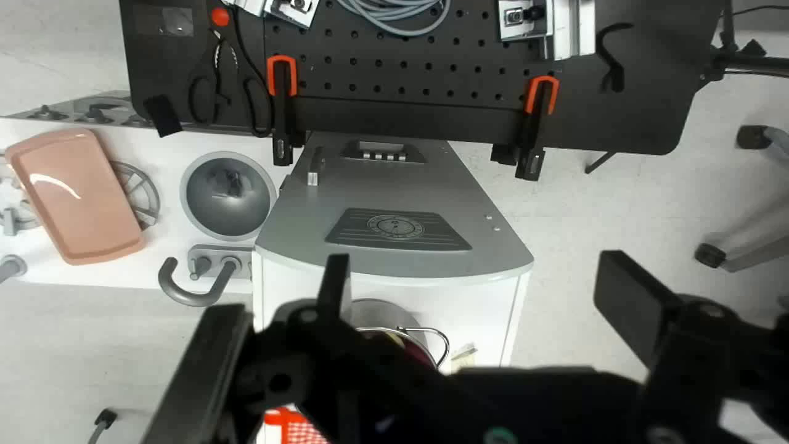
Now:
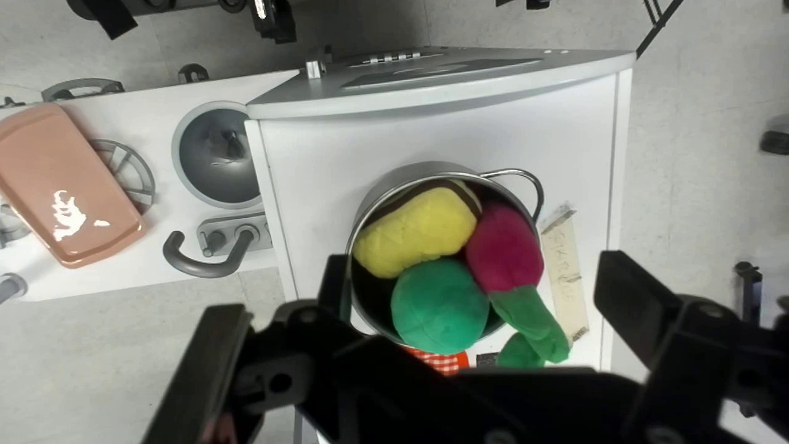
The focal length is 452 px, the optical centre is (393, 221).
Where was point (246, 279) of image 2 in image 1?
hidden
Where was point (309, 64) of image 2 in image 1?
[310, 174]
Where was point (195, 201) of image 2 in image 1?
[191, 227]
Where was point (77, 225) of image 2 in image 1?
[85, 230]
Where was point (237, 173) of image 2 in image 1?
[233, 208]
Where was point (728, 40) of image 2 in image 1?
[684, 160]
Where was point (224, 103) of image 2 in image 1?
[235, 154]
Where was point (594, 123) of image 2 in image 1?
[500, 298]
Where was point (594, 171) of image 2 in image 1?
[495, 327]
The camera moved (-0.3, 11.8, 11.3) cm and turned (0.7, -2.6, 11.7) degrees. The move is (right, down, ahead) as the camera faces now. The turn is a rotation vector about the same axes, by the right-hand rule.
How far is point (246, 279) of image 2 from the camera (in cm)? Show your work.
Match in image 1: hidden, so can't triangulate
Estimated depth: about 120.8 cm
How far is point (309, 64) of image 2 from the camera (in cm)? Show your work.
Match in image 1: (310, 174)
Lens distortion: small
With the camera's turn undone = (310, 174) rotated by (-0.7, 2.6, -11.7) degrees = (324, 195)
Shift in y = 195 - 64 = 131 px
Pixels from centre = 195 - 221 = -26 px
Depth = (focal length * move down - pixels from centre * move ahead) / shift = (452 * 11.8 - (-26) * 11.3) / 131 = (5333.6 - (-293.8)) / 131 = 5627.4 / 131 = 43.0 cm
